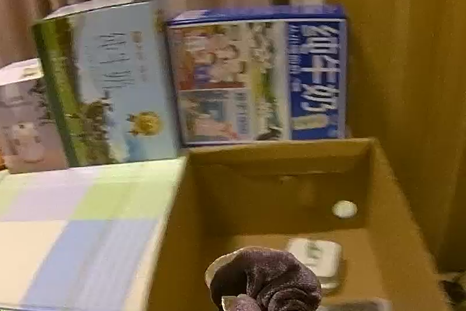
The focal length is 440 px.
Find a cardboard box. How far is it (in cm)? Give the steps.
Pixel: (255, 74)
Edge pixels: (174, 78), (346, 69)
Size in pixels = sqrt((346 - 174)^2 + (78 - 69)^2) = 172 px
Actual size ≈ 27.7 cm
Distance = focal length * actual size / size in pixels = 440 * 27.7 / 172 = 70.9 cm
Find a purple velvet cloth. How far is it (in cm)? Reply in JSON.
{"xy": [277, 293], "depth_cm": 13.6}
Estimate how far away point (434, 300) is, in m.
0.303
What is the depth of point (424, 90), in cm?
77.9
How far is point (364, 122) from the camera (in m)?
0.819
